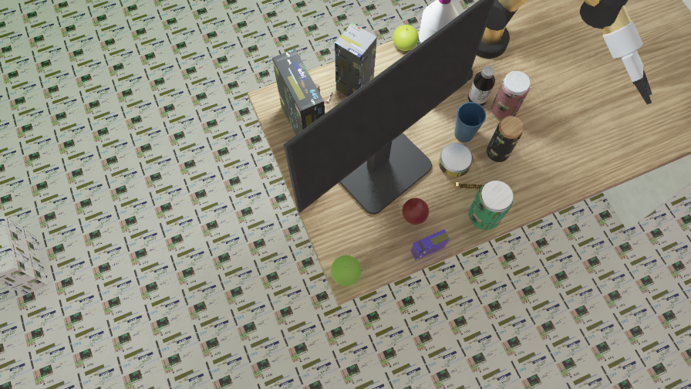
Say the depth of the jar at (490, 204).
=> ~1.36 meters.
What's the z-distance of the box at (297, 91) from the camera?
=> ~1.37 meters.
What distance is the bottle at (482, 86) from the camera at?
=> ~1.53 meters.
